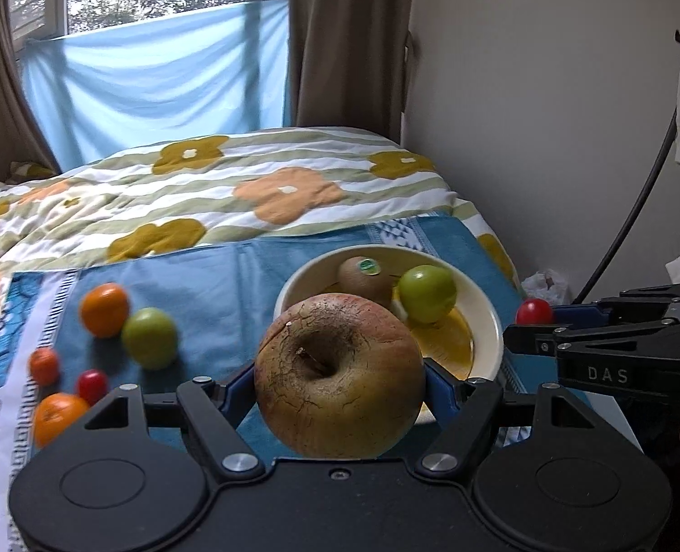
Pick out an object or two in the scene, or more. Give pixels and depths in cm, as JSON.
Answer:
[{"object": "cream bowl", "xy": [491, 323], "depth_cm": 29.0}, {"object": "blue cloth", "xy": [219, 287], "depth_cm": 34.5}, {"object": "big russet apple", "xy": [339, 375], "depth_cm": 11.3}, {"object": "green fruit", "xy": [150, 344], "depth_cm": 24.3}, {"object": "red tomato", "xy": [92, 385], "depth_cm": 21.8}]

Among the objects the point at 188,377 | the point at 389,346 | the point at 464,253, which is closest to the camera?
the point at 389,346

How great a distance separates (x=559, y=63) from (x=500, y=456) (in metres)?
0.965

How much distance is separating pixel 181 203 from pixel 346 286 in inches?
27.26

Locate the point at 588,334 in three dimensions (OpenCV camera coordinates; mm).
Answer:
(117, 26, 126)

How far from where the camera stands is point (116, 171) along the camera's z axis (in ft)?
3.207

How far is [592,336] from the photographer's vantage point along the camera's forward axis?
12.3cm

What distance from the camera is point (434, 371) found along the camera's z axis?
119mm

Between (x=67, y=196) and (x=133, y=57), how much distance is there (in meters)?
0.735

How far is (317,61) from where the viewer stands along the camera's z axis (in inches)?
47.45

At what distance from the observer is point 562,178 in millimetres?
721

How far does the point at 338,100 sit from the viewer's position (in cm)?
136.6

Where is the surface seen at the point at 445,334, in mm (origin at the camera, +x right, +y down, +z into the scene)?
(101, 55, 311)

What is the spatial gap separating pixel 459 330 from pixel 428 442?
0.122 m

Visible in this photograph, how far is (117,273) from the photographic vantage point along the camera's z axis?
0.353 m

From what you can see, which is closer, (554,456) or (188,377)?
(554,456)

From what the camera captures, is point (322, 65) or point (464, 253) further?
point (322, 65)

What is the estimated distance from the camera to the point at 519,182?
2.876 ft
